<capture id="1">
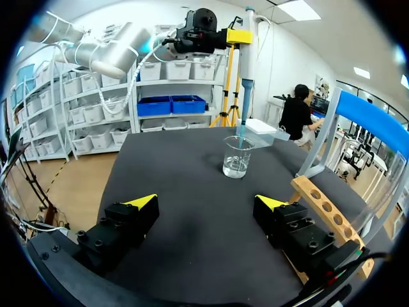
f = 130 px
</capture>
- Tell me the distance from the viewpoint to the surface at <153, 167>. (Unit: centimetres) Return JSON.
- {"answer_cm": 31.9}
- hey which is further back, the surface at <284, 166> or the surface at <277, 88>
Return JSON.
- {"answer": "surface at <277, 88>"}
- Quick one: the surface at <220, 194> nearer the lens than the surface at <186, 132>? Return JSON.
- {"answer": true}
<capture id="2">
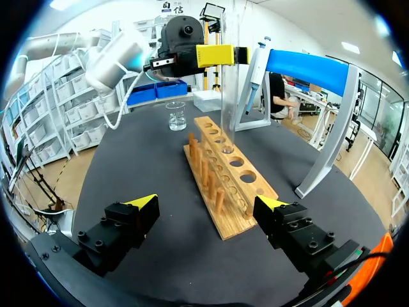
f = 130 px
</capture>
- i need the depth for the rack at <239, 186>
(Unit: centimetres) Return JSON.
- {"answer_cm": 15.3}
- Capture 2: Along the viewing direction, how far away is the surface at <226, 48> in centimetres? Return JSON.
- {"answer_cm": 10.0}
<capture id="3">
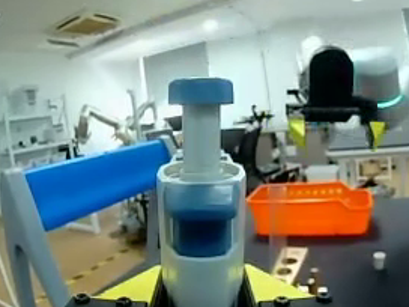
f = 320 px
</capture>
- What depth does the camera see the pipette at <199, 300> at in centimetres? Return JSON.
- {"answer_cm": 9.3}
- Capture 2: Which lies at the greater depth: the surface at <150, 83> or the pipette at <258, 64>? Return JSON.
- {"answer": "surface at <150, 83>"}
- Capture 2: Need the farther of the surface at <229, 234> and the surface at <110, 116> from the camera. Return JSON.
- {"answer": "surface at <110, 116>"}
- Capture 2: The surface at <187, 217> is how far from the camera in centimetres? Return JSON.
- {"answer_cm": 20.1}
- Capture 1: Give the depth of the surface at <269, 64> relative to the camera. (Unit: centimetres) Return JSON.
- {"answer_cm": 213.3}
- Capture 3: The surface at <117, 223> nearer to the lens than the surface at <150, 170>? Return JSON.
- {"answer": false}
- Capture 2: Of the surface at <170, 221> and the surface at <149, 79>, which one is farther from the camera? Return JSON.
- {"answer": "surface at <149, 79>"}
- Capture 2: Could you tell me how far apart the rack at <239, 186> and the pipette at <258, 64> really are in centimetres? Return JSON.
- {"answer_cm": 29.2}
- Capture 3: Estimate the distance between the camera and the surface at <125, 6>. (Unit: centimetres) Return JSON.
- {"answer_cm": 377.5}
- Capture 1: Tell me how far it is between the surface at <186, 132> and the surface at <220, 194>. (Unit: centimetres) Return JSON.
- {"answer_cm": 32.9}
